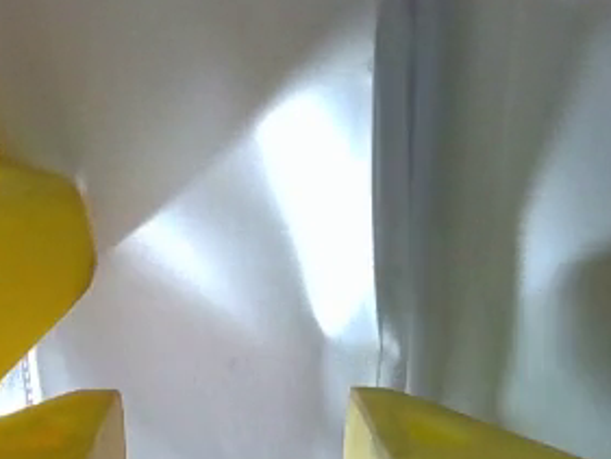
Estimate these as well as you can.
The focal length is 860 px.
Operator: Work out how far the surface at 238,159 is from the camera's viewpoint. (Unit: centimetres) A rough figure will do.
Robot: 10cm
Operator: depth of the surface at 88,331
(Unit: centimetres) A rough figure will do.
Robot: 13cm
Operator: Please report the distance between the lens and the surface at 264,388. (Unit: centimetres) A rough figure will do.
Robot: 12cm
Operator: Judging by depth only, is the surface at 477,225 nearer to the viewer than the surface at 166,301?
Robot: Yes
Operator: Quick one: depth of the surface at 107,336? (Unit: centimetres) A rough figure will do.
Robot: 13cm
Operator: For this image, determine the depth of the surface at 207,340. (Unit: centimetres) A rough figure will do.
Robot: 12cm
